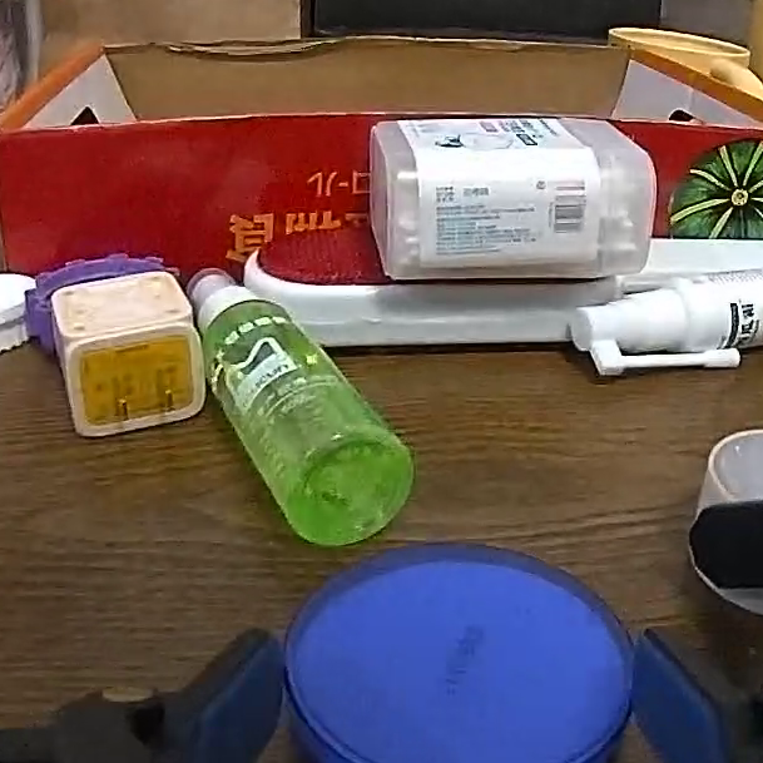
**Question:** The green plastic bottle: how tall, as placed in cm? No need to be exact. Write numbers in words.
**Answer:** Three centimetres.

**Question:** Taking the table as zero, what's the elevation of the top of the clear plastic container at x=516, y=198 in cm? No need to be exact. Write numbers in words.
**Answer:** Seven centimetres.

